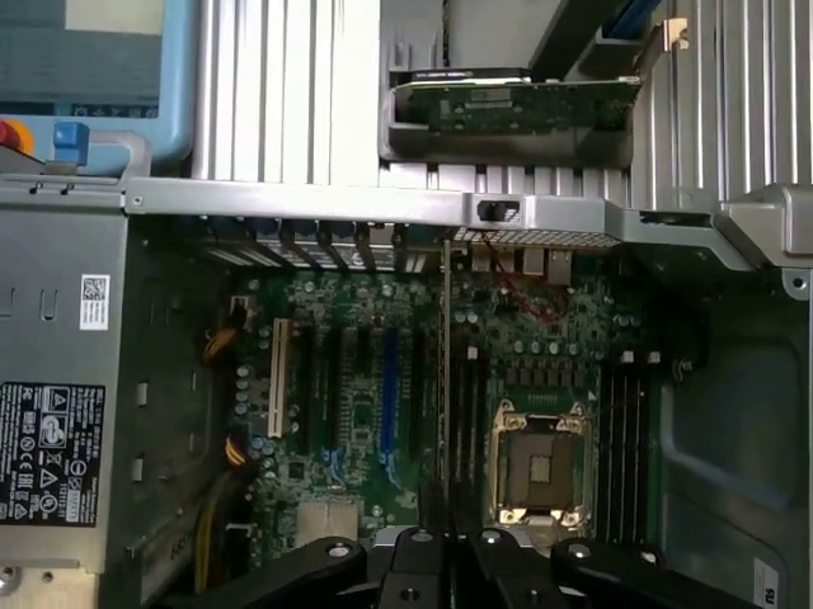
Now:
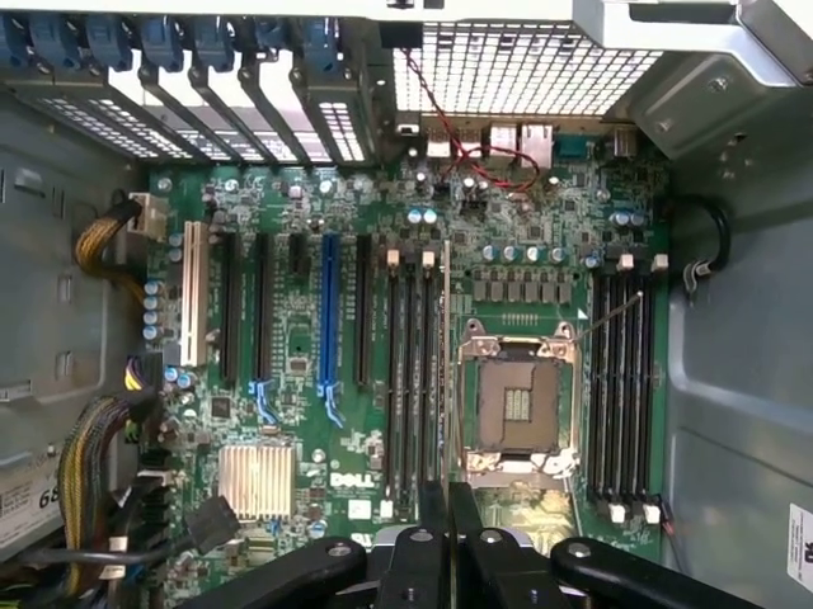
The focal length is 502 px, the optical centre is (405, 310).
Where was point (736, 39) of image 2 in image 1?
[710, 237]
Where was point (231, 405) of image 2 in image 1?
[305, 468]
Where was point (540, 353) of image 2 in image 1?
[558, 427]
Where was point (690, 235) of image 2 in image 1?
[677, 337]
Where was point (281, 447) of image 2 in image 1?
[347, 504]
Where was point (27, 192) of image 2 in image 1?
[178, 312]
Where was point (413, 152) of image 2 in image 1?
[460, 266]
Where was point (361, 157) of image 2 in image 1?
[419, 270]
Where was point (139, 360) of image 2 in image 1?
[233, 432]
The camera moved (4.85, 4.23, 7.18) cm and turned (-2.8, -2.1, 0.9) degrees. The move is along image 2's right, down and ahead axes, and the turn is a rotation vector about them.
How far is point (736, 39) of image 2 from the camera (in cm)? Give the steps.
Match in image 1: (710, 237)
Lens distortion: small
Corrected for the turn = (710, 237) rotated by (2.8, 2.1, -0.9) degrees = (737, 205)
Shift in y = 205 − 39 = 166 px
Pixels from centre = 205 − 310 = -105 px
Depth = (focal length × move down − pixels from centre × move ahead) / shift = (502 × 4.23 − (-105) × 7.18) / 166 = (2123.46 − (-753.9)) / 166 = 2877.36 / 166 = 17.3 cm
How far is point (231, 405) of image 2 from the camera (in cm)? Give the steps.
Match in image 1: (305, 468)
Lens distortion: small
Corrected for the turn = (305, 468) rotated by (2.8, 2.1, -0.9) degrees = (328, 442)
Shift in x = 328 − 231 = 97 px
Pixels from centre = 328 − 405 = -77 px
Depth = (focal length × move right − pixels from centre × move ahead) / shift = (502 × 4.85 − (-77) × 7.18) / 97 = (2434.7 − (-552.86)) / 97 = 2987.56 / 97 = 30.8 cm
